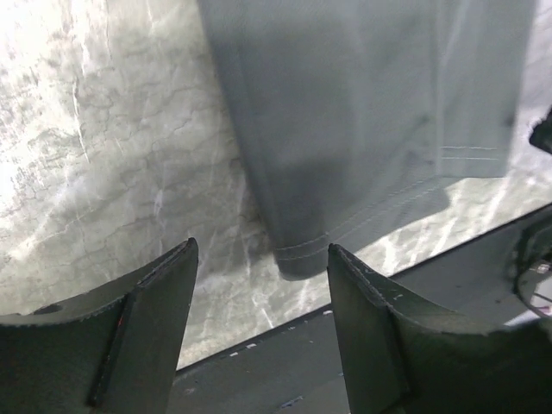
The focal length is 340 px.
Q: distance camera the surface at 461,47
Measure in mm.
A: Roughly 182 mm.
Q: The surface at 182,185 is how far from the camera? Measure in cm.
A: Roughly 14.3 cm.
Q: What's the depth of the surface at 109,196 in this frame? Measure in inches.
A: Roughly 5.2 in.
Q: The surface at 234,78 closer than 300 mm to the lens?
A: Yes.
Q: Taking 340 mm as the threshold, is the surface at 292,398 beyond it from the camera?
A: No.
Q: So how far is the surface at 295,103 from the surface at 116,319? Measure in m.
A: Roughly 0.114 m.
